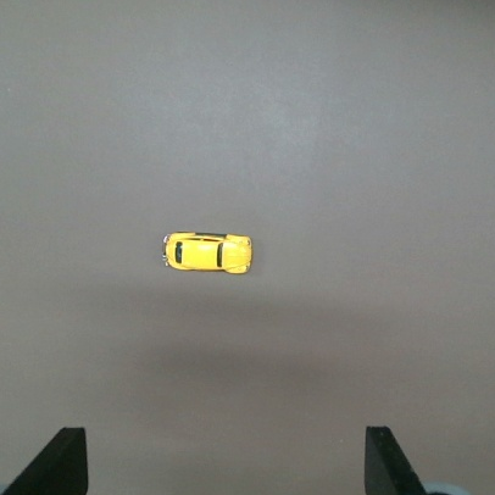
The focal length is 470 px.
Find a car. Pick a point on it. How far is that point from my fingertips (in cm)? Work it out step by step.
Where the fingertips would meet: pixel (227, 436), depth ≈ 16.4 cm
Car: pixel (207, 251), depth ≈ 56.4 cm
Ahead = object depth - fingertip depth = 56.4 - 16.4 = 40.0 cm
Right of the fingertips ≈ -4.9 cm
Down from the fingertips ≈ -6.9 cm
Total distance = √(ahead² + right² + down²) = √(40.0² + (-4.9)² + (-6.9)²) = 40.9 cm
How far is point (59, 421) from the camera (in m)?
0.630
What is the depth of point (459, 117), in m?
0.578
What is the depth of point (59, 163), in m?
0.585
